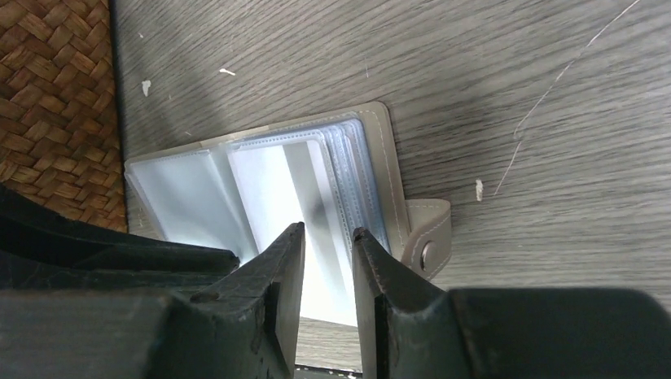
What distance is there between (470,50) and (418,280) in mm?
77

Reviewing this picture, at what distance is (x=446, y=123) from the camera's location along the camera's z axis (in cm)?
12.7

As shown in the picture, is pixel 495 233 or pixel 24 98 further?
pixel 24 98

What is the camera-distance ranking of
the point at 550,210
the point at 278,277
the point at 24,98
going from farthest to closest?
the point at 24,98 > the point at 550,210 > the point at 278,277

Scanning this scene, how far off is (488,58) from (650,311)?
3.89 inches

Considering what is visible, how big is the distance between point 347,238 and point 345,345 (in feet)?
0.261

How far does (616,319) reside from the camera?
0.032m

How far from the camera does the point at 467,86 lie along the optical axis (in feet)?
0.391

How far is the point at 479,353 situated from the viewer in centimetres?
3.1

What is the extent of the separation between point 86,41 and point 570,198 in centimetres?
23.1

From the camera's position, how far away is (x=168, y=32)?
177 mm

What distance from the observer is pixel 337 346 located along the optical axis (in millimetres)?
200

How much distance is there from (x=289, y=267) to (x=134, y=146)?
6.98 inches

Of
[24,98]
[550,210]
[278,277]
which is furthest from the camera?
[24,98]

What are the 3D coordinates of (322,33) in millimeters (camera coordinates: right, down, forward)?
(-5, -61, 138)

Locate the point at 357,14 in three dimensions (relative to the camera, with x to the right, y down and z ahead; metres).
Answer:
(0.008, -0.064, 0.129)

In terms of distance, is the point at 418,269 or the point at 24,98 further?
the point at 24,98

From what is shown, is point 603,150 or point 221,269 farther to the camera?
point 221,269

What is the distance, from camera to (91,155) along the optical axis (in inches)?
8.28

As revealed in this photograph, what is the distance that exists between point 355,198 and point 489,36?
7.5 centimetres

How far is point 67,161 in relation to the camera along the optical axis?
0.654 feet

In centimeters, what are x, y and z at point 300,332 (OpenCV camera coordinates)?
(-2.1, 8.6, 21.2)

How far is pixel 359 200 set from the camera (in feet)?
0.480
